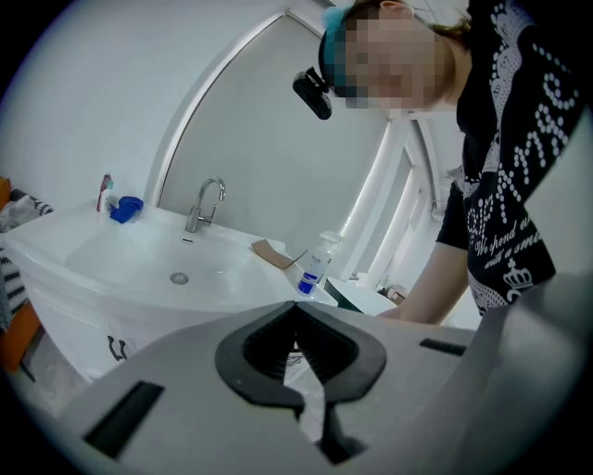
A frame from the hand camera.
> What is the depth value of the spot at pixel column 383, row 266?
around 81.6 inches
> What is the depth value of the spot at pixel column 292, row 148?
around 34.8 inches
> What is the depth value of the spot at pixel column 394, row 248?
around 79.2 inches
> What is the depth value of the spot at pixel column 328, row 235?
around 18.4 inches
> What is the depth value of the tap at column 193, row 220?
around 20.4 inches
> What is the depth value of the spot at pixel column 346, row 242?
around 58.0 inches
